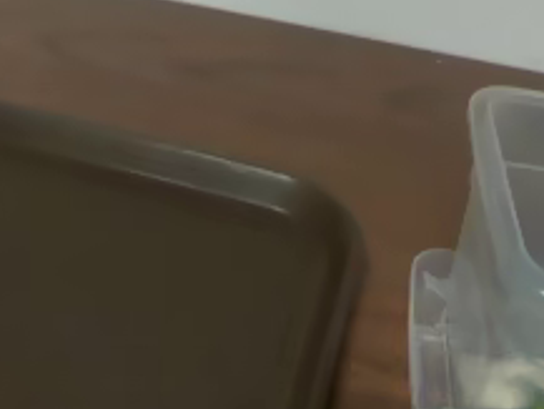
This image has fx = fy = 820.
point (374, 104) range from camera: 20.6 in
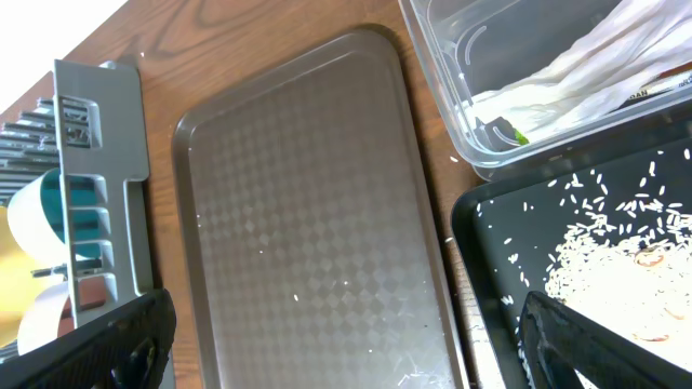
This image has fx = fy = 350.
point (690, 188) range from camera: 8.4 in
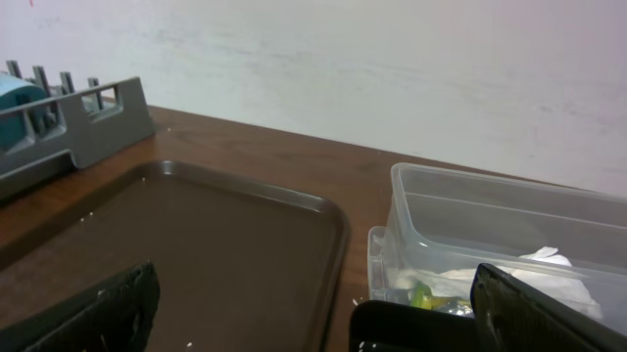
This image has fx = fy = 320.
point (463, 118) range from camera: 21.5 in
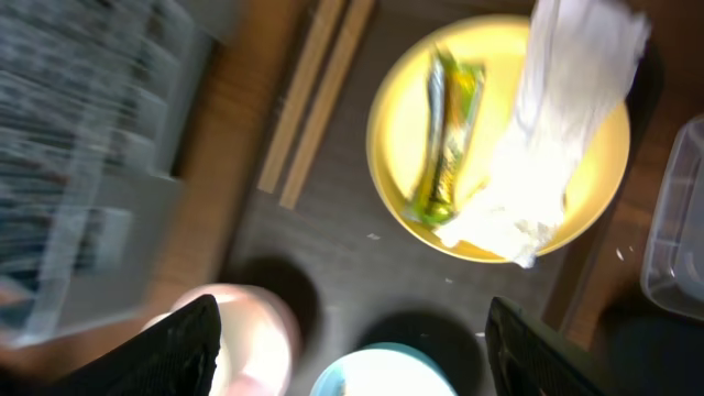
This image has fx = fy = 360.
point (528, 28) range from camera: 10.4 in
